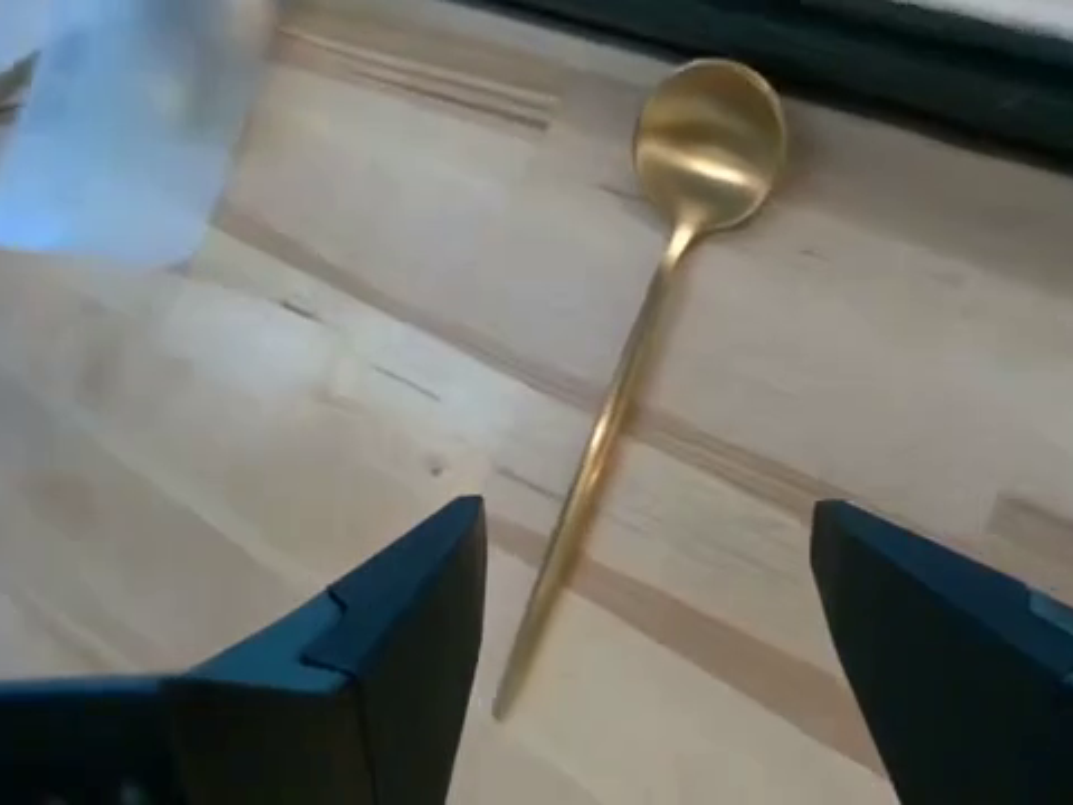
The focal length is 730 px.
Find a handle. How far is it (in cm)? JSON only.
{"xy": [573, 522], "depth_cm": 19.6}
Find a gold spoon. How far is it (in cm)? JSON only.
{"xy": [711, 119], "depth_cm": 17.6}
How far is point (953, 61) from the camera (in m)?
0.160
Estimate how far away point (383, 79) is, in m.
0.232
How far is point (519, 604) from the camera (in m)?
0.199
